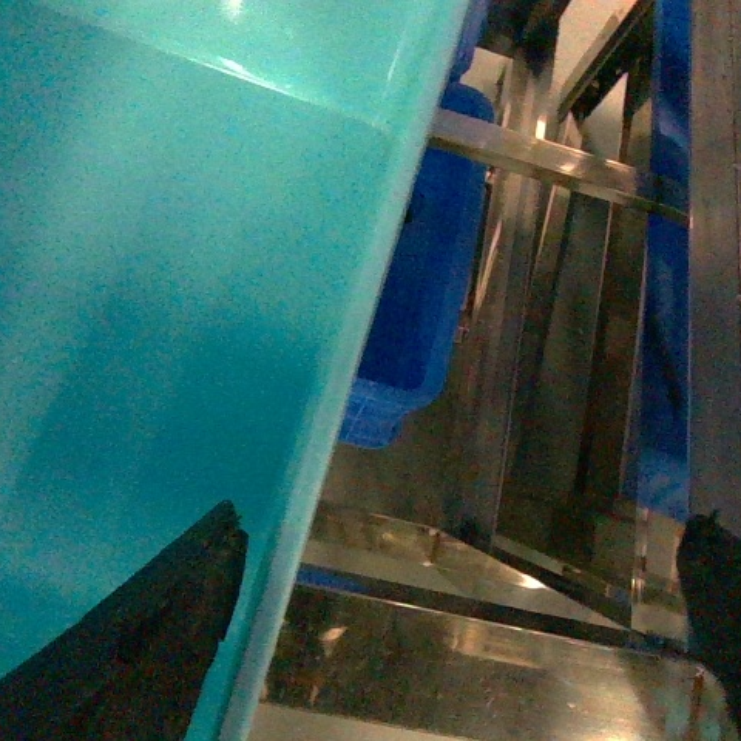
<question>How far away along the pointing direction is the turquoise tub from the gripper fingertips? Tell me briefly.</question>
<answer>Looks like 4 inches.</answer>
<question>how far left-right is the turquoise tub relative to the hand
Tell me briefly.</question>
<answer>About 3 inches left.</answer>
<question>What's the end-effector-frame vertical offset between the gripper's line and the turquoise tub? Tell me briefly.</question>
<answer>Looks like 1 inch up.</answer>
